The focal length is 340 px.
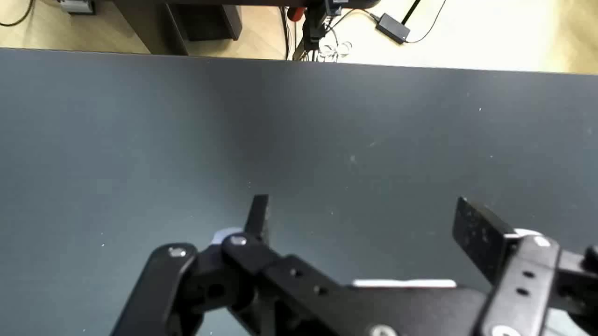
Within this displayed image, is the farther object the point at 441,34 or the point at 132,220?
the point at 441,34

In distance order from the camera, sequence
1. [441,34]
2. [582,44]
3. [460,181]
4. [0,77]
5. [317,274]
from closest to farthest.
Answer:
1. [317,274]
2. [0,77]
3. [460,181]
4. [441,34]
5. [582,44]

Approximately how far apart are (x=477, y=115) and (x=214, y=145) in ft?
1.150

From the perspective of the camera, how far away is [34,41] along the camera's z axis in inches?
42.74

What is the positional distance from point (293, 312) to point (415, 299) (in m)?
0.033

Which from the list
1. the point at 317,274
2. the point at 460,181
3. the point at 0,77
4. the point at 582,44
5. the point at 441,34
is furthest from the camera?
the point at 582,44

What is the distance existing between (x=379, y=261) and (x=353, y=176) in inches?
4.60

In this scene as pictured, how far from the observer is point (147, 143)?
388 mm

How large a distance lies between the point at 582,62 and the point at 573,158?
1312mm

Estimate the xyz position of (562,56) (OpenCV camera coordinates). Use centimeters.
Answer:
(109.2, -47.3, 143.2)

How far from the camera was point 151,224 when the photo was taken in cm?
39.1

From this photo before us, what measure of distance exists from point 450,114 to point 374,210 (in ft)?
0.539

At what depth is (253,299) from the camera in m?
0.102

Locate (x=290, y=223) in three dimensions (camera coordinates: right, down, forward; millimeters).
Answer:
(-13, 67, 422)

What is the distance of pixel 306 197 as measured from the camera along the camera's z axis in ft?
1.393

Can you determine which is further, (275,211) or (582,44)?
(582,44)

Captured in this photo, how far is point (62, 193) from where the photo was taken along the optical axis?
373 mm

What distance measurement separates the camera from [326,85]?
0.424 m

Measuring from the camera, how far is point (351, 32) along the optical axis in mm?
1269

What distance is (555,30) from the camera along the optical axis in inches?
56.21

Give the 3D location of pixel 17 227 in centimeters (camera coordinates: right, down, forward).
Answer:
(-30.2, 6.1, 36.6)
